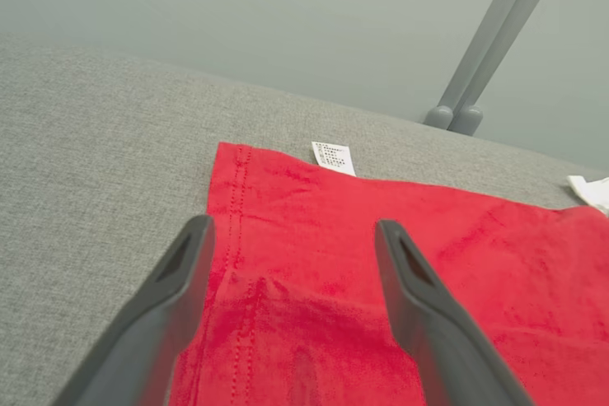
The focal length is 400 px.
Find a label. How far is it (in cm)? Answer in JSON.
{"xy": [332, 154], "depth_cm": 24.8}
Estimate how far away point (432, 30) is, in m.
0.534
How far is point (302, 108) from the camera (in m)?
0.287
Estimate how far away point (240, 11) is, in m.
0.524
